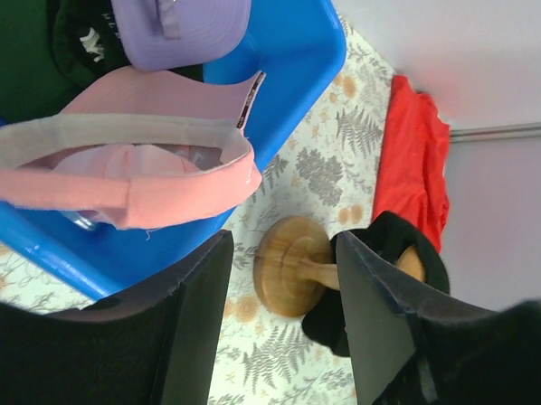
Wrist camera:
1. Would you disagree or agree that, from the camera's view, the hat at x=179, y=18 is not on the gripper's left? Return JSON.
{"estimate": "disagree"}
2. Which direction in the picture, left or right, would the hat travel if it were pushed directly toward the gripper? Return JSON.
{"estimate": "right"}
